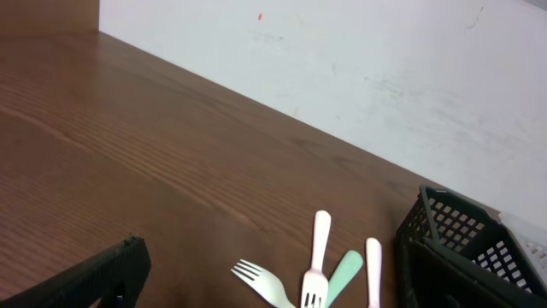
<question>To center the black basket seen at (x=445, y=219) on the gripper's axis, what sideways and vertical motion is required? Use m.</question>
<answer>Move 0.232 m right and 0.174 m down.</answer>
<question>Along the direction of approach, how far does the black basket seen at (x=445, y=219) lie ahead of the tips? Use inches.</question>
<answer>I'd say 9.0 in.</answer>
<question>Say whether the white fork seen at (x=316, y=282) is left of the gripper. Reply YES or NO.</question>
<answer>NO</answer>
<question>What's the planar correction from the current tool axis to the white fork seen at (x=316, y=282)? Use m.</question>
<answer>The gripper should go 0.045 m right and 0.185 m down.</answer>
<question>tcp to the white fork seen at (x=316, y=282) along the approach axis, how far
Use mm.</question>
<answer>138 mm along the approach axis.</answer>
